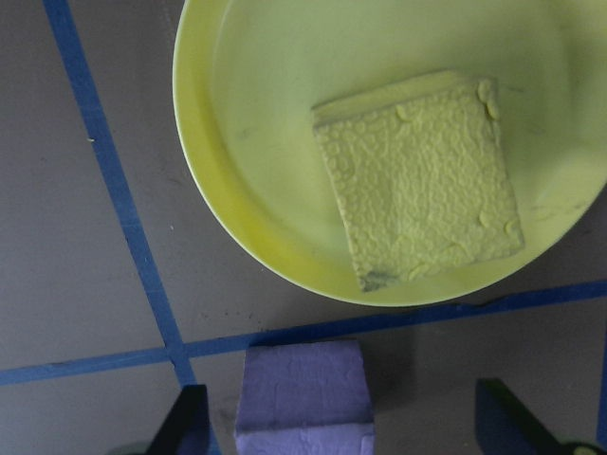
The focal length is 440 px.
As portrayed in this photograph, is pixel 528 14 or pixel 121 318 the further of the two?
pixel 121 318

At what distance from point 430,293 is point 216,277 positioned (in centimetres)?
10.5

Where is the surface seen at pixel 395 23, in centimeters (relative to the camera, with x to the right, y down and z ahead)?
(3.6, -8.3, 17.9)

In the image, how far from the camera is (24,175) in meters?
0.203

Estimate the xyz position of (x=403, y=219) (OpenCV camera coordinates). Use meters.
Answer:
(0.032, -0.002, 0.144)

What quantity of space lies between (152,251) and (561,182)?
0.194 metres

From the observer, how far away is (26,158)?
200 mm

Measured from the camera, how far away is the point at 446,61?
0.603ft

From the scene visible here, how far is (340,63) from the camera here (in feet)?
0.603

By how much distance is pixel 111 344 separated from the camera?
238mm

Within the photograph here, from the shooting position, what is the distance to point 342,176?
138 mm

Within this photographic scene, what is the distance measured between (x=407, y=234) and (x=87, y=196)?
0.496ft

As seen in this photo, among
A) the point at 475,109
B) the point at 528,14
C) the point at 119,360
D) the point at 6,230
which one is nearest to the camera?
the point at 475,109

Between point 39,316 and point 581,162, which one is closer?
point 581,162

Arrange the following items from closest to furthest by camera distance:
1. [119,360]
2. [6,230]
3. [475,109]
[475,109] → [6,230] → [119,360]

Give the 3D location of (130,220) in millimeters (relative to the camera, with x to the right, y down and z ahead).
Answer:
(-85, -3, 212)

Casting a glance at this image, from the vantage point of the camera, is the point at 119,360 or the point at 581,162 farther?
the point at 119,360

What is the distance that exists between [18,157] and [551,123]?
0.787 feet

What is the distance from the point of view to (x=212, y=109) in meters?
0.188

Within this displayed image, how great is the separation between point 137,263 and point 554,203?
200 mm

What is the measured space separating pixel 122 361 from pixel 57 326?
3.9cm

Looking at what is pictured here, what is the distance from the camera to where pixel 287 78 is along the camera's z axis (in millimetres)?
186

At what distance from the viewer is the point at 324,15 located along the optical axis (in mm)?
177
